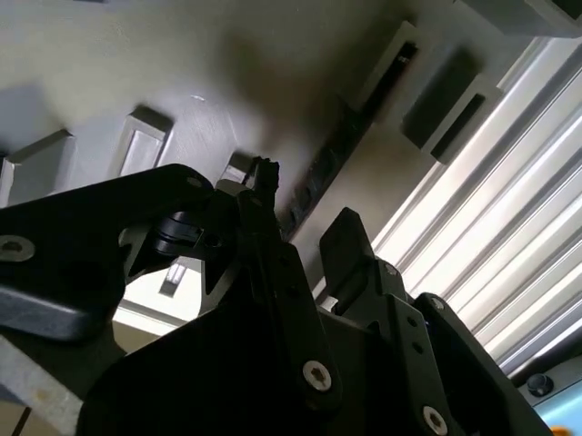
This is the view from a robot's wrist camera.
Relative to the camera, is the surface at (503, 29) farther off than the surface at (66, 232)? Yes.
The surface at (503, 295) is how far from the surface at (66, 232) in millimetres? 249 millimetres.
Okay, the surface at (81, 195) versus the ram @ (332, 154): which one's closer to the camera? The surface at (81, 195).
